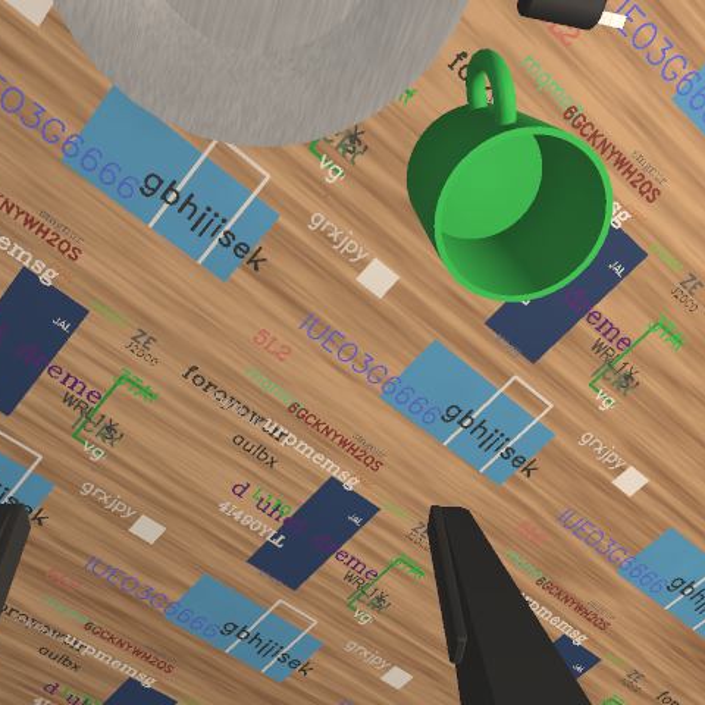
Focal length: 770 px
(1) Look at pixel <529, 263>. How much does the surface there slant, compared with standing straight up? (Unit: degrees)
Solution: 1
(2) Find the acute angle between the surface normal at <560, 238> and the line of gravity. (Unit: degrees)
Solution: 89
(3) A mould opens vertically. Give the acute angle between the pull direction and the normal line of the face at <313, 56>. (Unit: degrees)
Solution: 19
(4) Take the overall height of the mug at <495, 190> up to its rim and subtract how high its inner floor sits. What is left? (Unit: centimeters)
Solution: 8.6
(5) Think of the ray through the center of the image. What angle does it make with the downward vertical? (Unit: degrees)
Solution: 27
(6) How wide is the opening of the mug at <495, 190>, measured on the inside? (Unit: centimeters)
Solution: 7.9
